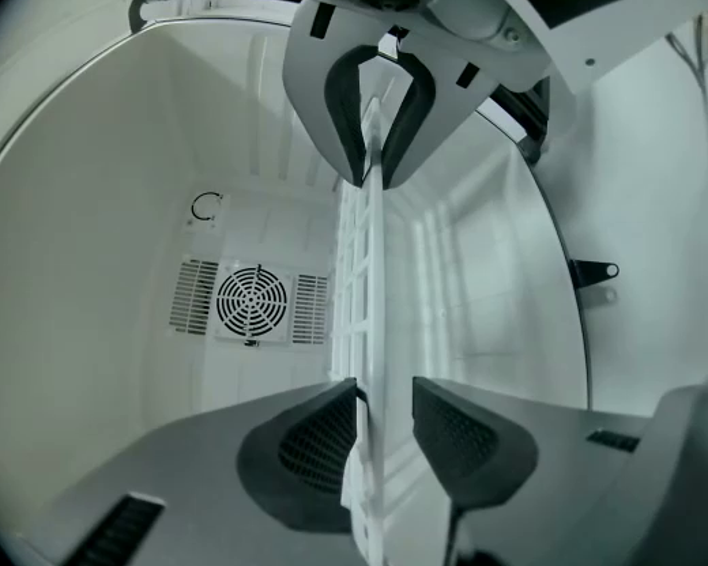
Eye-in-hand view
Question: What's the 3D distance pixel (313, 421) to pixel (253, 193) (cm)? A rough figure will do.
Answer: Close to 29 centimetres.

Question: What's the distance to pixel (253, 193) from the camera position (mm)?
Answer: 267 millimetres or so.

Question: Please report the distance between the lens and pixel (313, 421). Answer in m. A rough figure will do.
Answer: Somewhere near 0.07 metres.

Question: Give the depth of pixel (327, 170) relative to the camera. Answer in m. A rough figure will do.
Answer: Close to 0.25 metres.

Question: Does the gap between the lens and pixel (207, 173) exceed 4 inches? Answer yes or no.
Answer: Yes.

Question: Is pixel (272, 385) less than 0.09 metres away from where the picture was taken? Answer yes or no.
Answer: No.

